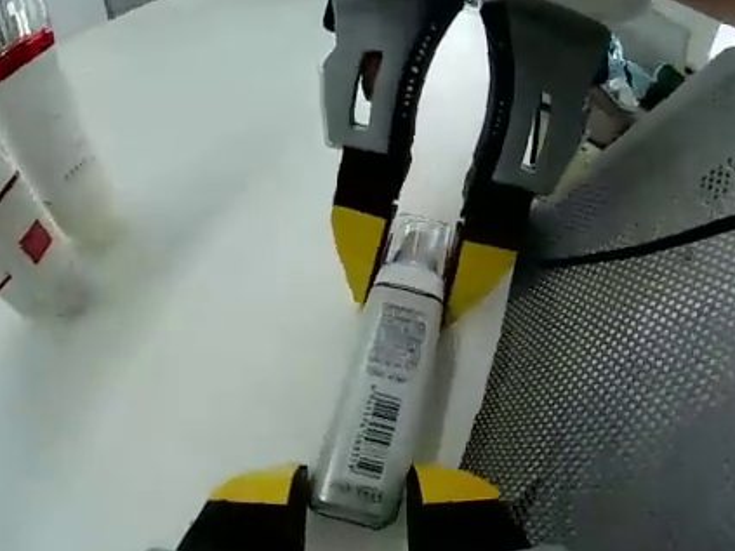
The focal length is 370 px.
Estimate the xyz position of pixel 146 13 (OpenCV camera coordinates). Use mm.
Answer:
(-569, -716, 656)

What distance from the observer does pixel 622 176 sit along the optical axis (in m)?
0.142

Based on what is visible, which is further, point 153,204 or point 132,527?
point 153,204

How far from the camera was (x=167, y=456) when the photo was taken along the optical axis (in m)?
0.115

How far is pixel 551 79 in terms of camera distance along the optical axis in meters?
0.089

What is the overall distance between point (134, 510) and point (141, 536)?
0.037ft

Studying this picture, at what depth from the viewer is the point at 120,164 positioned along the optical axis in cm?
22.2

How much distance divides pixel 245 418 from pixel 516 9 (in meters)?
0.167

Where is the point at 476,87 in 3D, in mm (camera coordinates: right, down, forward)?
(110, -187, 320)

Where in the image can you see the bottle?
(379, 388)

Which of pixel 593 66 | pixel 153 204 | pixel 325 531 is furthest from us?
pixel 153 204

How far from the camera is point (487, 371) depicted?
147 mm

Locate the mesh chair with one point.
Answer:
[697,362]

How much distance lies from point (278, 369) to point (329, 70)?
0.371ft

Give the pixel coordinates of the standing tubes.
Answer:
(2, 153)

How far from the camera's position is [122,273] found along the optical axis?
164 millimetres

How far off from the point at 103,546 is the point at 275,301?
136 mm

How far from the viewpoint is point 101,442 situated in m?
0.113

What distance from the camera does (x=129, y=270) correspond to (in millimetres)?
166

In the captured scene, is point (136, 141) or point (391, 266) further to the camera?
point (136, 141)
